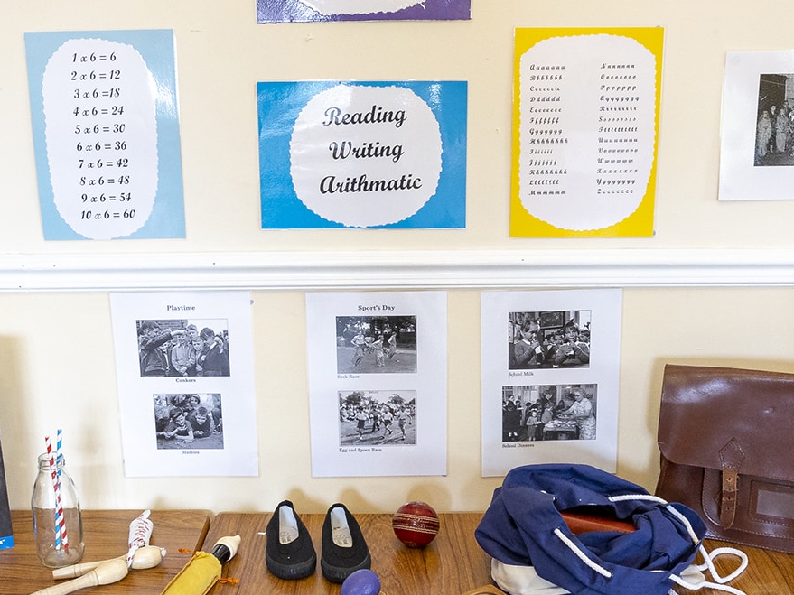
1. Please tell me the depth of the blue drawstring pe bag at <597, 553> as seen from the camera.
Somewhere near 1.340 metres.
